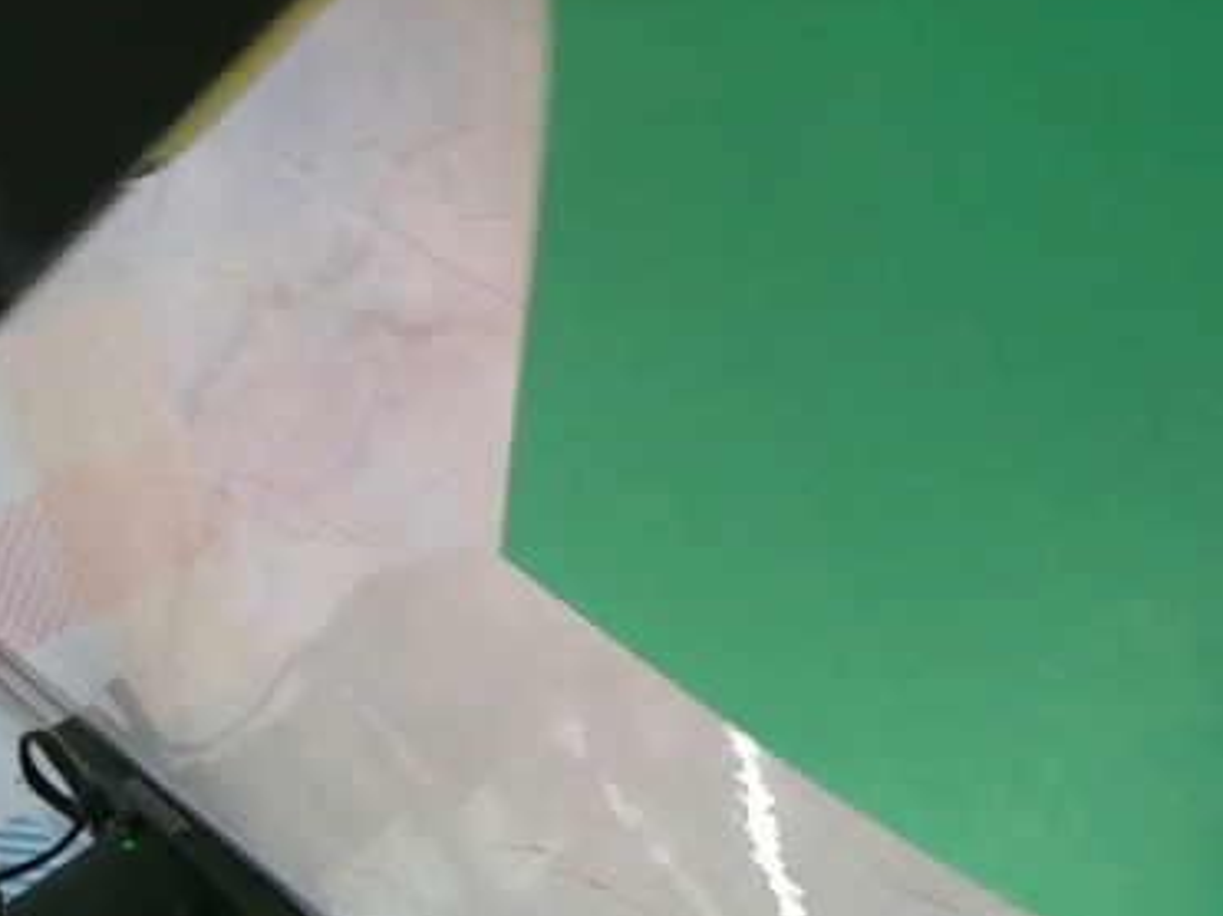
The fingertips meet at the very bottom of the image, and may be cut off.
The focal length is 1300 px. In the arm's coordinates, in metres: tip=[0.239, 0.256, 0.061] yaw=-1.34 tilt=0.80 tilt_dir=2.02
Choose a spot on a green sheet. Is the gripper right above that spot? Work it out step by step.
Green sheet: at (1112, 172)
Going straight down, the gripper lands at: (1004, 540)
Gap right in the picture ≈ 0.002 m
Gap up in the picture ≈ 0.039 m
Picture right, in the arm's axes = (cos(yaw), sin(yaw)) = (cos(-1.34), sin(-1.34)) = (0.229, -0.973)
Picture up, in the arm's axes = (-sin(yaw), cos(yaw)) = (0.973, 0.229)
Move = gap right × picture right + gap up × picture up = 0.002 × (0.229, -0.973) + 0.039 × (0.973, 0.229) = (0.038, 0.007) m
Goal = tip + move = (0.239, 0.256) + (0.038, 0.007) = (0.277, 0.263) m
Length of the move = √(0.038² + 0.007²) = 0.039 m
Lined up (within 0.02 m)? 0.039 ≥ 0.02, so no
